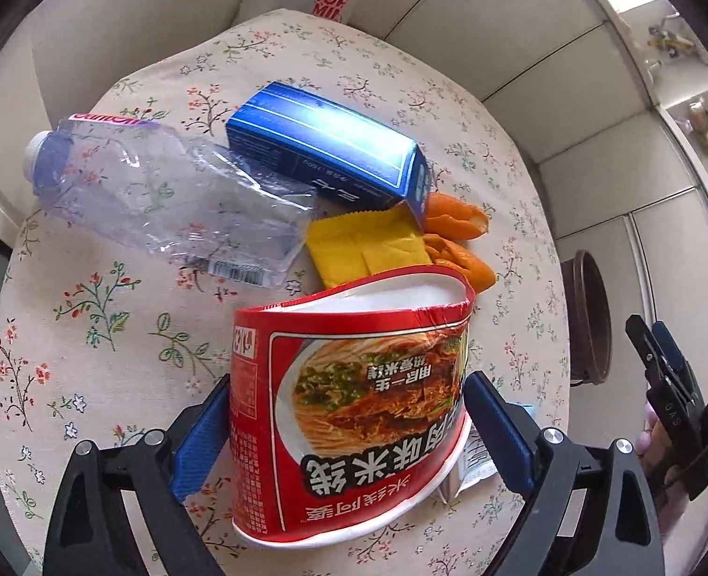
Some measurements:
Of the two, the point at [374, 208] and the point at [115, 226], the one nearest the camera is the point at [115, 226].
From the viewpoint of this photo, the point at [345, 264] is 16 cm away.
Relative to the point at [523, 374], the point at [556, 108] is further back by 44 cm.
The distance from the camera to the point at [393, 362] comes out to 8 cm.
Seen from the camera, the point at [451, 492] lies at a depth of 15 cm.
